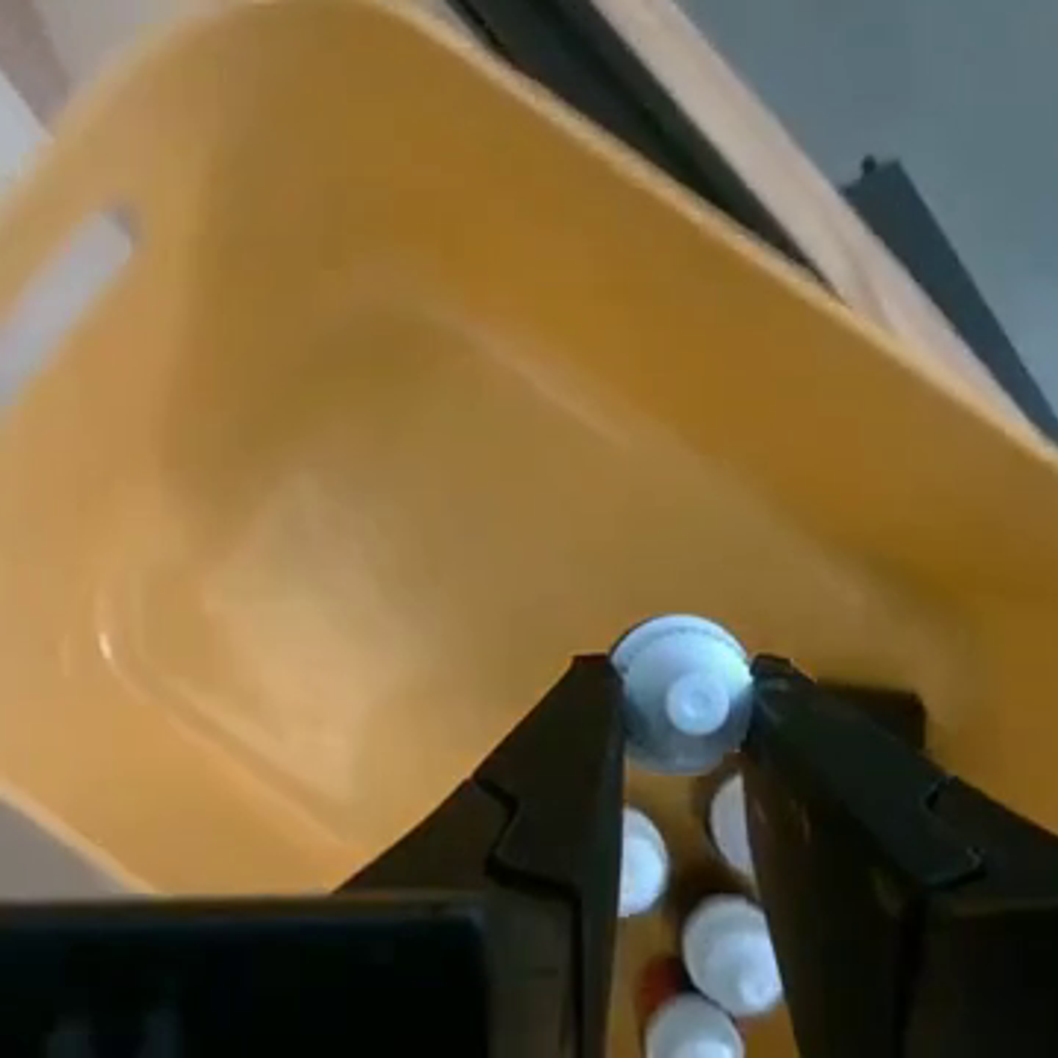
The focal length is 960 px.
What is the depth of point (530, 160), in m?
0.156
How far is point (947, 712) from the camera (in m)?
0.208
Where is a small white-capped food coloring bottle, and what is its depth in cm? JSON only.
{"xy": [677, 683], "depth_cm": 10.4}
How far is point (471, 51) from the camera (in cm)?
14.6
